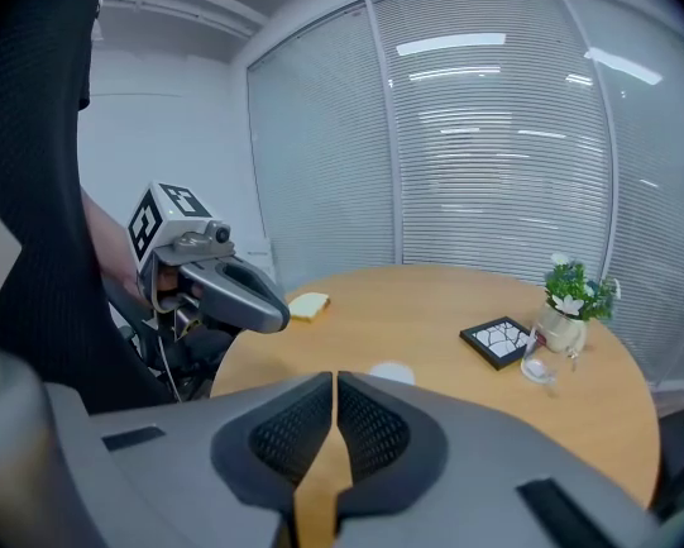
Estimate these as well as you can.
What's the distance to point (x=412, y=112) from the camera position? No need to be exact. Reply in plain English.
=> Point (x=412, y=112) lies at roughly 76 cm from the camera.
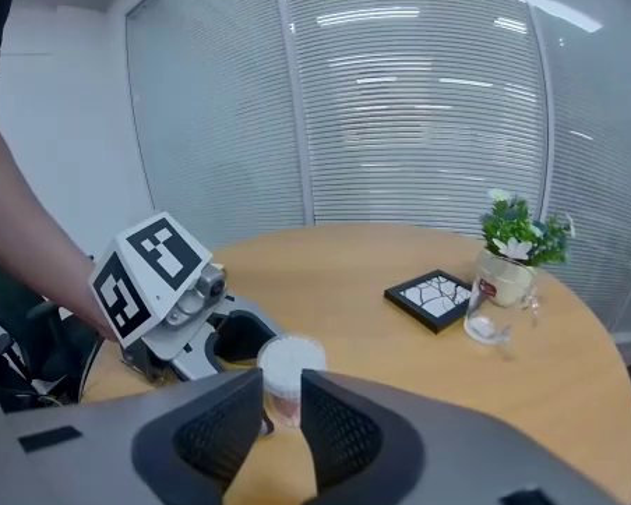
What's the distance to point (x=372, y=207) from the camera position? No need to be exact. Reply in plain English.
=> Point (x=372, y=207) lies at roughly 94 cm from the camera.
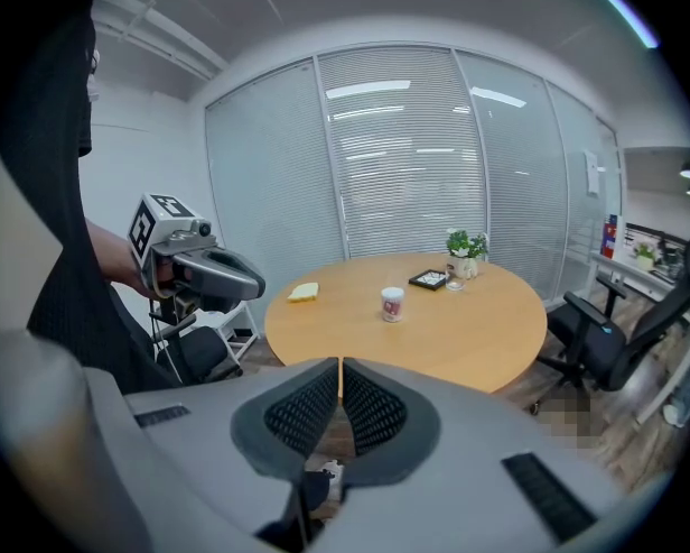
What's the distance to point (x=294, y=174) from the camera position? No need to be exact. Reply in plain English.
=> Point (x=294, y=174) lies at roughly 112 cm from the camera.
